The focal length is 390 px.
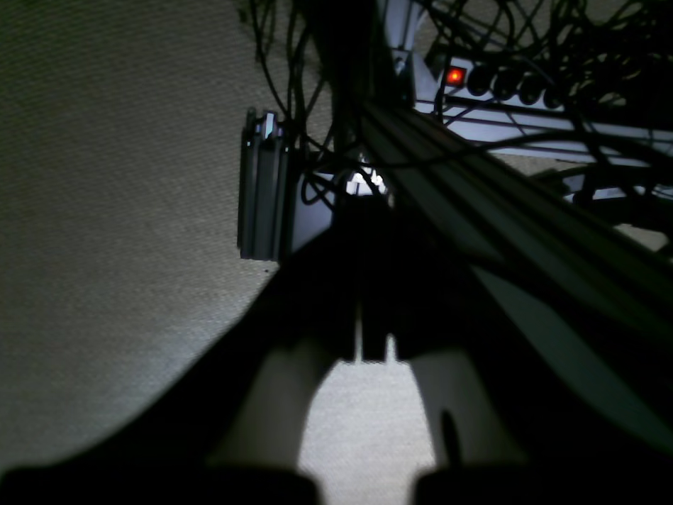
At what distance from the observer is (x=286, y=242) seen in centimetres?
62.5

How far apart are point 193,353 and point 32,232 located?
0.322 m

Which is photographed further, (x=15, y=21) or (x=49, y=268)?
(x=49, y=268)

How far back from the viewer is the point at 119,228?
2.077 feet

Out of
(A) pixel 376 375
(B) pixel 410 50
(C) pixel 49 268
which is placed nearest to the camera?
(B) pixel 410 50

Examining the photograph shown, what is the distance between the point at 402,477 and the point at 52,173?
1.048 m

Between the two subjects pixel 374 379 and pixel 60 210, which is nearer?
pixel 60 210

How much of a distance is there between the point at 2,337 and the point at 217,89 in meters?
0.570

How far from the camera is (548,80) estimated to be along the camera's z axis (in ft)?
1.749

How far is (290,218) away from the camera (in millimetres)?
604

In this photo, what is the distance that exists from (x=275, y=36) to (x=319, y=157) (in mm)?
166

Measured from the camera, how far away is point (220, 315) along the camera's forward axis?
733 mm

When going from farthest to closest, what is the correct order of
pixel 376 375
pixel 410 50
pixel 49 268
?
pixel 376 375
pixel 49 268
pixel 410 50

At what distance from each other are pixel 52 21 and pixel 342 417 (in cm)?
85.6

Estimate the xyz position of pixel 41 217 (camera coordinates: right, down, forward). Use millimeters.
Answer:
(-432, -52, 614)

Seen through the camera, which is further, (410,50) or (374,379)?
(374,379)

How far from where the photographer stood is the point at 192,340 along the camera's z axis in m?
0.751

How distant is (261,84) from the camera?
551 millimetres

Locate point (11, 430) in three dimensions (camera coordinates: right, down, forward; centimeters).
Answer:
(-63.7, 35.3, 81.6)

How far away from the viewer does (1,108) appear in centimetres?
54.1

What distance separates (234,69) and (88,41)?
0.174 m

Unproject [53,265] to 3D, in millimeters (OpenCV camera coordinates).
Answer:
(-442, 21, 653)

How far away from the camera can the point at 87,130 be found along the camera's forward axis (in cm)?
56.2
